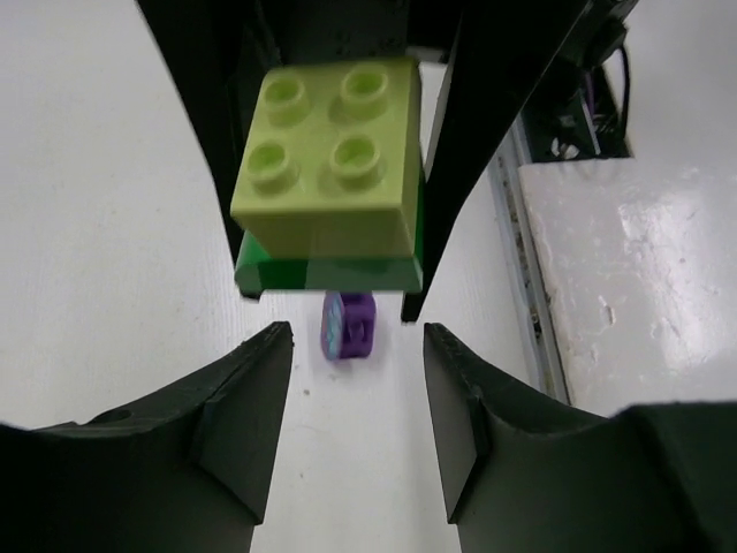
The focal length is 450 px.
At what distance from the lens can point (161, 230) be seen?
1.479 ft

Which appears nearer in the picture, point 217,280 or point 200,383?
point 200,383

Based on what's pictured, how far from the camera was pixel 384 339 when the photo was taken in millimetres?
426

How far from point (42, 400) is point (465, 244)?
421 millimetres

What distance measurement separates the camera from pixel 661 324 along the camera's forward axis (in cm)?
44.2

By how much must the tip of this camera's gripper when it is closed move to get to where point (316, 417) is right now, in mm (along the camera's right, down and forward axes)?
(-44, 104, 252)

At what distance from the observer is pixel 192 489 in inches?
2.76

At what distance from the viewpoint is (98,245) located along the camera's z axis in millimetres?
444

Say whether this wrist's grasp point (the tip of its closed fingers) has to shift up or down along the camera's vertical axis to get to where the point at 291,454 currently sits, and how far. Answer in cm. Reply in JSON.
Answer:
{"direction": "down", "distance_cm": 13.3}

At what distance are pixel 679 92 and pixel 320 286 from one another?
607 millimetres

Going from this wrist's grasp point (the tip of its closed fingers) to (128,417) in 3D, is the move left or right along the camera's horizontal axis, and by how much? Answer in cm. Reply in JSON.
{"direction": "left", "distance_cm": 3.4}

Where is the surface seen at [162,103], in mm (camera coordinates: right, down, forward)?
(-233, -200, 497)

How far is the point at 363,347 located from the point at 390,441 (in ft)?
0.30

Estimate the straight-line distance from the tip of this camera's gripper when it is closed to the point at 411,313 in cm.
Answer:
2.1

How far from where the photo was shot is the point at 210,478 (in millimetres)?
77

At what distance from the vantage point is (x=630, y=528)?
0.04 meters

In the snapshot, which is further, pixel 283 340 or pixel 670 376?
pixel 670 376

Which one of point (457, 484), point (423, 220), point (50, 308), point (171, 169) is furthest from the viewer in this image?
point (171, 169)

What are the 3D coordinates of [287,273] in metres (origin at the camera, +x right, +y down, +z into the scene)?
(-0.021, -0.002, 0.110)

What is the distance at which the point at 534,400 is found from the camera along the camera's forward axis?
0.08m

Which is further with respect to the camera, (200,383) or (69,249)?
(69,249)

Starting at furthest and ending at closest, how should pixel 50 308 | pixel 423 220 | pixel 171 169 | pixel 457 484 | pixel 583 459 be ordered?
pixel 171 169
pixel 50 308
pixel 423 220
pixel 457 484
pixel 583 459

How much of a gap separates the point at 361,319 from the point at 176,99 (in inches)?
13.44

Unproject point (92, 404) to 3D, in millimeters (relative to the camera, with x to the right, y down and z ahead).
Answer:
(-249, 109, 398)

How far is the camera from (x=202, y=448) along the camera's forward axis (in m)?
0.07

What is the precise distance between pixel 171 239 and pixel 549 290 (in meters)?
0.38

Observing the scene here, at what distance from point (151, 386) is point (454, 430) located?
1.262 feet
